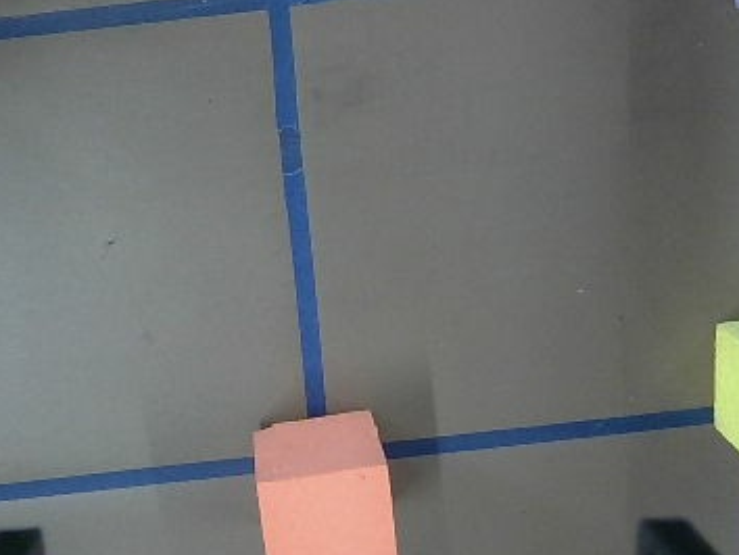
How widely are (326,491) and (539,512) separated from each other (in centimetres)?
14.5

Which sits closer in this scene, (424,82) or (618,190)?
(424,82)

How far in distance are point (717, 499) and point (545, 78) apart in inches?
9.91

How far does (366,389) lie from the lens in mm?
506

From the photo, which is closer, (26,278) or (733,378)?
(26,278)

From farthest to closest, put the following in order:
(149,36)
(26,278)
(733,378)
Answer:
1. (733,378)
2. (26,278)
3. (149,36)

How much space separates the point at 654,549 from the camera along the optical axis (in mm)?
147

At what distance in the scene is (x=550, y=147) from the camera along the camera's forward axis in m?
0.475

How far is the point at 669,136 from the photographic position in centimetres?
48.0

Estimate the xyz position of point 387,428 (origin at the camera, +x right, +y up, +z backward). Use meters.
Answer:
(0.009, -0.078, -0.515)

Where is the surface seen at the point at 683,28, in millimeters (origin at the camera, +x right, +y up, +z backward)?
(148, 118, -463)

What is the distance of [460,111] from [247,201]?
0.365 feet

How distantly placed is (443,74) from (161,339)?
191mm

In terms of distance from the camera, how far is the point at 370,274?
485 mm

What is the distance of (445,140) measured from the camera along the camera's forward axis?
0.467m

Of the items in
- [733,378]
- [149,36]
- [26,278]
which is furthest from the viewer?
[733,378]

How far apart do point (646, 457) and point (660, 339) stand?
67mm

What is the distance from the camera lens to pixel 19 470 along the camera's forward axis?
498 mm

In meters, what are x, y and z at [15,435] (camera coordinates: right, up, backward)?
(-0.182, -0.082, -0.491)

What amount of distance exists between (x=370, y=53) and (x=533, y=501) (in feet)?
0.841

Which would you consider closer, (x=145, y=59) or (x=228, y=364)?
(x=145, y=59)

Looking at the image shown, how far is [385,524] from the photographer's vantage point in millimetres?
461

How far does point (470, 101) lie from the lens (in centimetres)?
46.2
